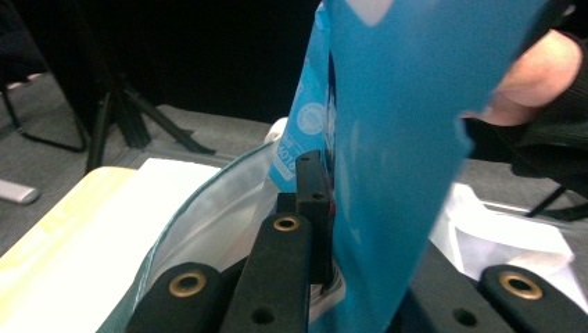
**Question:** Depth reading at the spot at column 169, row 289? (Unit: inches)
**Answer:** 2.2 inches

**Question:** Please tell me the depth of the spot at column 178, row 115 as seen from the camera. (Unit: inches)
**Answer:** 58.3 inches

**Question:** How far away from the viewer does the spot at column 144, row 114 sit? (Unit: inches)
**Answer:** 54.5 inches

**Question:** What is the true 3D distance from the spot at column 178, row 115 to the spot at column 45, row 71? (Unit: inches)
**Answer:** 45.9 inches

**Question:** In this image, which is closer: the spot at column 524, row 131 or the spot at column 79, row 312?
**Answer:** The spot at column 524, row 131

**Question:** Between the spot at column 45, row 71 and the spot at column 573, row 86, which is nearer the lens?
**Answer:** The spot at column 573, row 86

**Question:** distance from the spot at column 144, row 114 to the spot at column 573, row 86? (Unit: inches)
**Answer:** 58.6 inches

